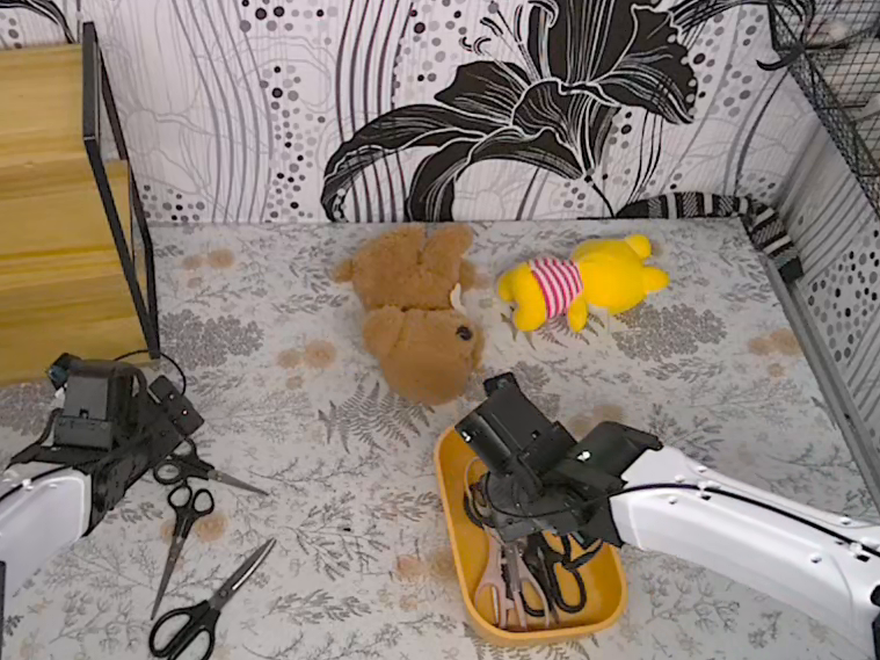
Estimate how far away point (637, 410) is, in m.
1.042
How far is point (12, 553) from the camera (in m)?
0.542
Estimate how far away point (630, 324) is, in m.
1.127
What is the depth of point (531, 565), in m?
0.885
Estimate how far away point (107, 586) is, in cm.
90.2
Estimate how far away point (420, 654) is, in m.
0.856
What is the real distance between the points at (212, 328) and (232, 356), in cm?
5.4
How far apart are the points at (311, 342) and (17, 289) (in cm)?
36.7
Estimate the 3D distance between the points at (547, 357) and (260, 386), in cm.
36.9
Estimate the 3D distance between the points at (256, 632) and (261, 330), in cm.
39.4
